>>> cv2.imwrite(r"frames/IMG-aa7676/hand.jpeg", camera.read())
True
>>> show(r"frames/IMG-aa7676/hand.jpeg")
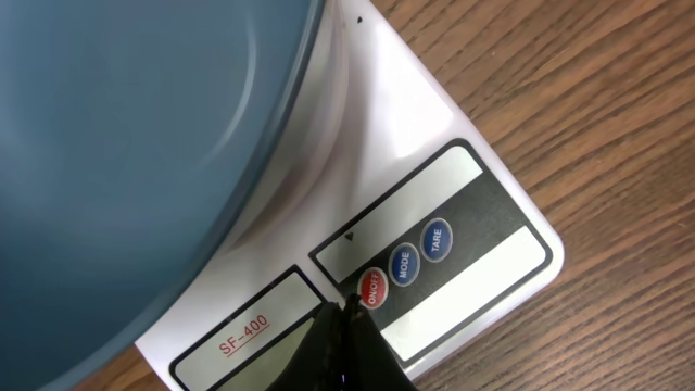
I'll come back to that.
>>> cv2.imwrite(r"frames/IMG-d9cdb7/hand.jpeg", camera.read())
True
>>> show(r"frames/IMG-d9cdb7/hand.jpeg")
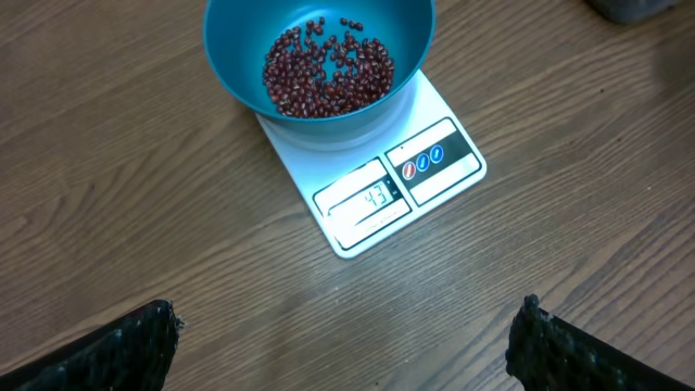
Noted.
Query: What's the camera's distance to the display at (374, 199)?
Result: around 30.3 centimetres
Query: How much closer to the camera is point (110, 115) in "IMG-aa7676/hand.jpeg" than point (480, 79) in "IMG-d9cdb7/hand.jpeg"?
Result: 22.6 centimetres
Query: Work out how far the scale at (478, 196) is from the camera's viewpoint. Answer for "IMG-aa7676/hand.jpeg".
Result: around 12.2 centimetres
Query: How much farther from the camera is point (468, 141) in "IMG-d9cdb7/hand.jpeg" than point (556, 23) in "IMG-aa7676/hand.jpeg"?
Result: 17.5 centimetres
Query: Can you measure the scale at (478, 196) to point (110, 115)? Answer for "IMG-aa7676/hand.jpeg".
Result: around 12.9 centimetres
